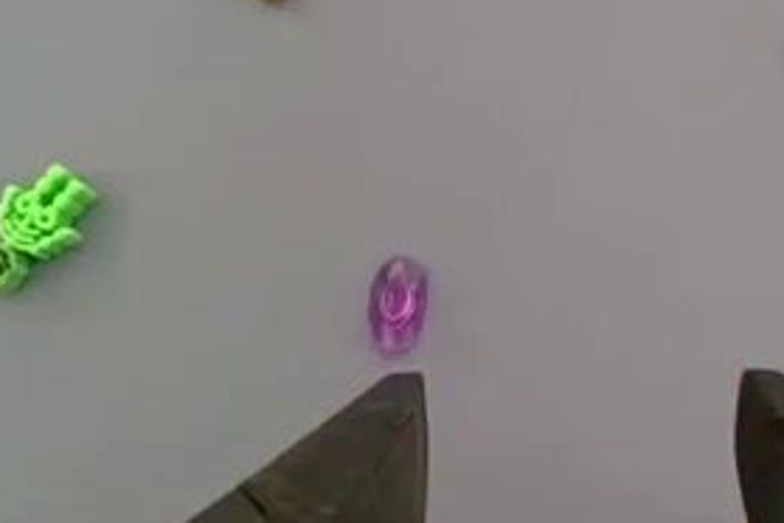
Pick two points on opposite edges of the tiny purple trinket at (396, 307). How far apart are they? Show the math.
Actual size ≈ 2.5 cm
Edges: (393, 356), (401, 258)
Apparent size = √((401 − 393)² + (356 − 258)²) = 98 px
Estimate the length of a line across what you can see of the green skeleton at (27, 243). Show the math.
Actual size ≈ 3.3 cm
Edges: (1, 291), (67, 170)
Apparent size = √((67 − 1)² + (291 − 170)²) = 138 px
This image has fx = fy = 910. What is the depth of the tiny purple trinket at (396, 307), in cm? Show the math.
Depth = focal length × actual size / apparent size = 910 × 2.5 / 98 = 23.2 cm
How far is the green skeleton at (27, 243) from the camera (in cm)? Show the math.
Depth = focal length × actual size / apparent size = 910 × 3.3 / 138 = 21.8 cm
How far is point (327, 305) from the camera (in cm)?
23.3
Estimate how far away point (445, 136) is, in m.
0.243
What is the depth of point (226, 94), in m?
0.242
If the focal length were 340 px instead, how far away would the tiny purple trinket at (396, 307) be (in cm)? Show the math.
Depth = focal length × actual size / apparent size = 340 × 2.5 / 98 = 8.7 cm
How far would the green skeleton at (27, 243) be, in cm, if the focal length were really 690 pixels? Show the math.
Depth = focal length × actual size / apparent size = 690 × 3.3 / 138 = 16.5 cm
